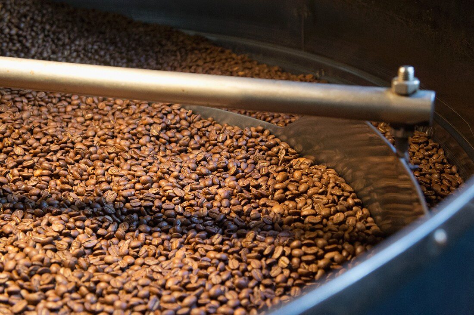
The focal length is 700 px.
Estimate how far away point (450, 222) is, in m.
0.450
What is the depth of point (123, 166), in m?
0.656
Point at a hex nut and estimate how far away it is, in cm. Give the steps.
Location: (404, 86)
Endpoints: (391, 86), (419, 86)
Span in the image = 419 − 391 = 28 px
Physical span ≈ 2.0 cm
Depth = focal length × physical span ÷ span in the image = 700 × 2.0 ÷ 28 = 50.0 cm
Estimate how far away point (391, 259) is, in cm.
43.1
